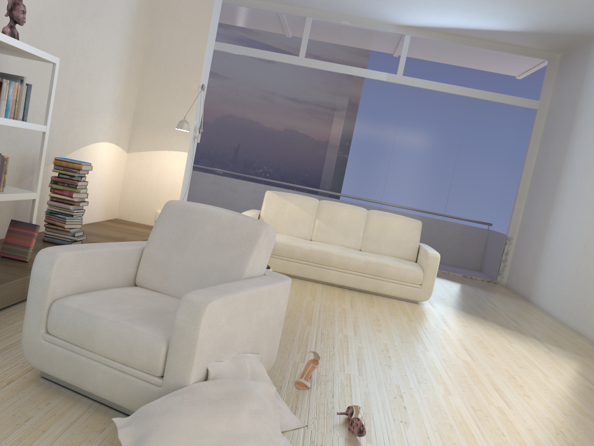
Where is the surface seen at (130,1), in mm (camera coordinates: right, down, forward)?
(-1730, -2294, 6074)

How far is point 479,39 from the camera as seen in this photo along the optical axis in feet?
29.2

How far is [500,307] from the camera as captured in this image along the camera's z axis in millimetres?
7053

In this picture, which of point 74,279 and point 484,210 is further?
point 484,210

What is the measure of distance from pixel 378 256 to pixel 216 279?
12.4 ft

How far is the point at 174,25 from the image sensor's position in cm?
669

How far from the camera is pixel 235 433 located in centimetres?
216

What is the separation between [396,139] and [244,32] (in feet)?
22.5

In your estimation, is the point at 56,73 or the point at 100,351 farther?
the point at 56,73

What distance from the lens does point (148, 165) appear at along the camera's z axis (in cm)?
683

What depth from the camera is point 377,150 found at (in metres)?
9.21

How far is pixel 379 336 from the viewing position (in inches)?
178

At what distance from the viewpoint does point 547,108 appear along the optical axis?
896 centimetres

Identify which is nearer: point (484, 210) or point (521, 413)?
point (521, 413)

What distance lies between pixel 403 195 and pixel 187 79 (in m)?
4.05

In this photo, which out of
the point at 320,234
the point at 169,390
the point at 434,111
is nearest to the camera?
the point at 169,390

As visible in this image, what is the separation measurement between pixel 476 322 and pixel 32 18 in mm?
4776

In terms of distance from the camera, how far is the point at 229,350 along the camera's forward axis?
8.13ft

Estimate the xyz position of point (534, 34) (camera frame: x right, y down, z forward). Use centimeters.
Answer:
(326, -258, 814)

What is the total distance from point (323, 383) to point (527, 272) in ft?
19.6

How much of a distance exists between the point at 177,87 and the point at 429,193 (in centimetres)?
438

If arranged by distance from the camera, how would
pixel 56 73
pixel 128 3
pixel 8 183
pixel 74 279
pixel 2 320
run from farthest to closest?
1. pixel 128 3
2. pixel 8 183
3. pixel 56 73
4. pixel 2 320
5. pixel 74 279

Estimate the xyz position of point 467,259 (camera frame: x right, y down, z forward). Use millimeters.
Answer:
(2676, 571, 9244)
